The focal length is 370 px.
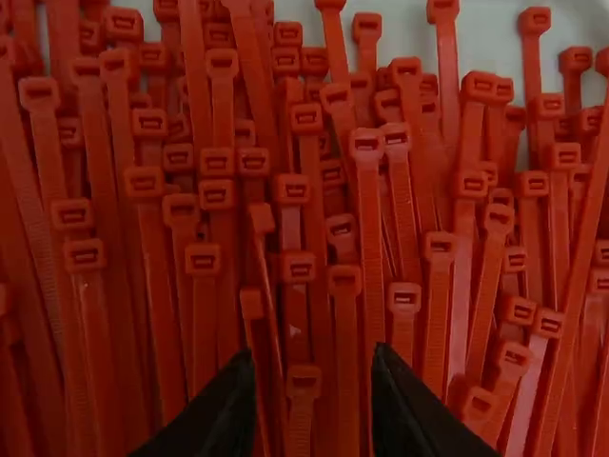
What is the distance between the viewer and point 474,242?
0.112m

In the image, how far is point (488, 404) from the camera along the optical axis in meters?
0.105

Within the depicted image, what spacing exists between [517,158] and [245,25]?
99 millimetres

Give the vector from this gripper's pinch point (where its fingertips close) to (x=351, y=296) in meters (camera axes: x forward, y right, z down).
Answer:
(0.008, 0.010, -0.017)

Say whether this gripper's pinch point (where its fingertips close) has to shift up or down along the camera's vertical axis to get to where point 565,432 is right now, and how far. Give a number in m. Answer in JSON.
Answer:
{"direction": "down", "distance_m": 0.028}

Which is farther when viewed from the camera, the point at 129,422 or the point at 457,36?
the point at 457,36

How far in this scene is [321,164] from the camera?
0.356 feet

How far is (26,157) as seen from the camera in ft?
0.319

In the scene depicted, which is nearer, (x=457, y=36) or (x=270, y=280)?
(x=270, y=280)

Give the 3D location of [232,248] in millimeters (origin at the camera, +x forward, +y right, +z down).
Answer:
(100, -22, 4)

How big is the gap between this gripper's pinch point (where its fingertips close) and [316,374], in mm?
6

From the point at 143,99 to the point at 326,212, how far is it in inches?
2.41

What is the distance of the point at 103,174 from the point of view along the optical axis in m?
0.100

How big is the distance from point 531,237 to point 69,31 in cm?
15.0

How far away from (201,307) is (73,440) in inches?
1.90

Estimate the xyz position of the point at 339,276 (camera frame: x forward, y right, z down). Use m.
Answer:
(0.104, 0.007, 0.012)

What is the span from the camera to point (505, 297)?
11.2 cm

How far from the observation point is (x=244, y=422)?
80 millimetres

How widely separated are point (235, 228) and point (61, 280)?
4.7 centimetres

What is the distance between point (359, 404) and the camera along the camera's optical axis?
0.102 meters

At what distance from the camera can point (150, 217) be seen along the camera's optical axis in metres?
0.097

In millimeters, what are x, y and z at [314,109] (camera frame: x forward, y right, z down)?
(106, 1, -35)

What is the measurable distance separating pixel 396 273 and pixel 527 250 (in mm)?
44

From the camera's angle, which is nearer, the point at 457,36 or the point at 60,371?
the point at 60,371

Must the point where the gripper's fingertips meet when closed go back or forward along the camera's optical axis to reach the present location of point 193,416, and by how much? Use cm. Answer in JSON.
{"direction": "back", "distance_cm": 3.3}
